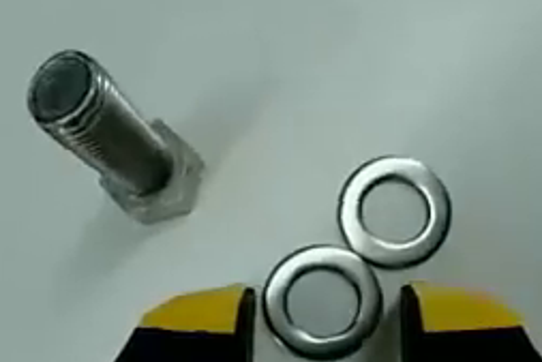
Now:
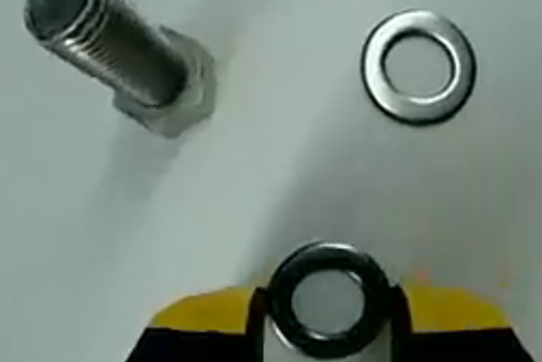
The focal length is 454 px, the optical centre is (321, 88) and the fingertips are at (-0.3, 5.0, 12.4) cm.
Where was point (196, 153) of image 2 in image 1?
[170, 242]
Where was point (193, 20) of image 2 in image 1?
[186, 122]
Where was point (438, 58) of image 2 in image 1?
[414, 206]
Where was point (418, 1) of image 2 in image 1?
[406, 146]
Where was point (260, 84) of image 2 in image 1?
[240, 196]
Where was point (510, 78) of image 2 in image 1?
[488, 224]
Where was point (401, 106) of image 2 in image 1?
[370, 247]
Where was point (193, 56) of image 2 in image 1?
[182, 157]
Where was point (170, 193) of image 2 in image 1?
[141, 270]
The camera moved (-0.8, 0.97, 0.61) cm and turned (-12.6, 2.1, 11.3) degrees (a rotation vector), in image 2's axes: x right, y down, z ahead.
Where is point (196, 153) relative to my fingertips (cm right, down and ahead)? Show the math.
Match in image 1: (170, 242)
Lens distortion: too large to triangulate
Estimated depth ≈ 13.5 cm
Right of the camera ≈ -3.9 cm
Down from the camera ≈ 2.0 cm
From the fingertips = (right, down, depth) - fingertips = (-3.9, 2.0, 13.5) - (-0.3, 5.0, 12.4) = (-3.6, -3.0, 1.1) cm
Would closing now pinch that exact spot? no
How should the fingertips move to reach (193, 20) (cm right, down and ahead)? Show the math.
Match in image 1: (186, 122)
Lens distortion: too large to triangulate
Estimated depth ≈ 14.6 cm
Right of the camera ≈ -4.3 cm
Down from the camera ≈ -2.3 cm
From the fingertips = (right, down, depth) - fingertips = (-4.3, -2.3, 14.6) - (-0.3, 5.0, 12.4) = (-4.0, -7.3, 2.2) cm
Would closing now pinch that exact spot? no
